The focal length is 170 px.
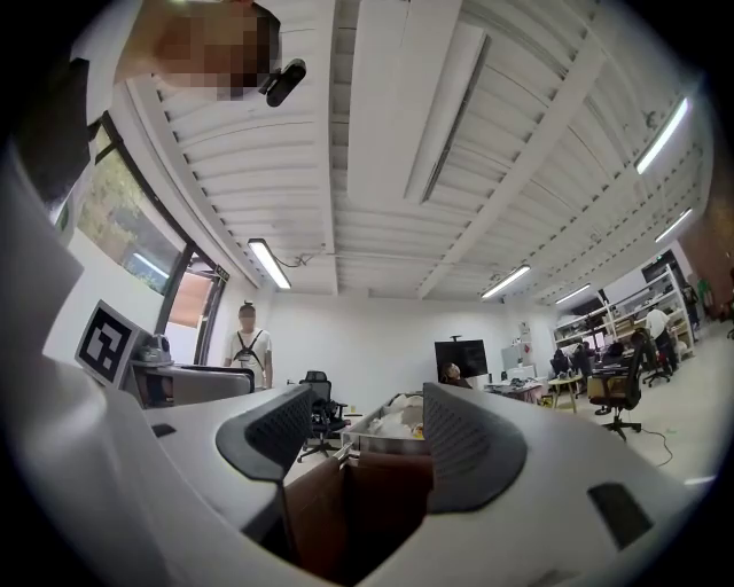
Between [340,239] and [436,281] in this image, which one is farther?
[436,281]

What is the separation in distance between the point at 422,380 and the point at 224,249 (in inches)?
162.23

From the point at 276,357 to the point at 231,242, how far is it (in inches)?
83.99

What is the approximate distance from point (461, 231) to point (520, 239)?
111.2 cm

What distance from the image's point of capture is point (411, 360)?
3.271m

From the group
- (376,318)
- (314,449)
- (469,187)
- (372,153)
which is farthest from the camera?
(376,318)

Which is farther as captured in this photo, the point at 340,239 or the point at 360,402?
the point at 360,402

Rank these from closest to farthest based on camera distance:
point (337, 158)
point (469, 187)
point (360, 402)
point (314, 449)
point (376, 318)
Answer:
1. point (337, 158)
2. point (469, 187)
3. point (314, 449)
4. point (360, 402)
5. point (376, 318)

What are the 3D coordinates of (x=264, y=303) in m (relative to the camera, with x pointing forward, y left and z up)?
(3.117, 2.071, -0.160)

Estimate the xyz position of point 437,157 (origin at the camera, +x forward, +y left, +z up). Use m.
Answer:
(1.006, -0.493, 0.993)

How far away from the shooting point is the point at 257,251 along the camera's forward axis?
1822 millimetres

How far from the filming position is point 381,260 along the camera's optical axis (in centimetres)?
279.8

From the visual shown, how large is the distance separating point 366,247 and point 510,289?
3937 millimetres

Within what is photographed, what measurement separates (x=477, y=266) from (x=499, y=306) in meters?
2.135

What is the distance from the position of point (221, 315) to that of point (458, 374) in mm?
3854

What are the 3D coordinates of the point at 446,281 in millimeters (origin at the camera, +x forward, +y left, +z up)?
(3384, -1599, 283)

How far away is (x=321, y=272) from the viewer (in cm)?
302.0

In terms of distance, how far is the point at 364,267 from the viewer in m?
2.984

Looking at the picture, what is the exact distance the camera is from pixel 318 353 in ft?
10.061

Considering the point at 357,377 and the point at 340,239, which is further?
the point at 357,377

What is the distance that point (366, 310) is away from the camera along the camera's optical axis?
3552 millimetres

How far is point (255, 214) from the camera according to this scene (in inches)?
71.88

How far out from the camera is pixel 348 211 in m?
1.886
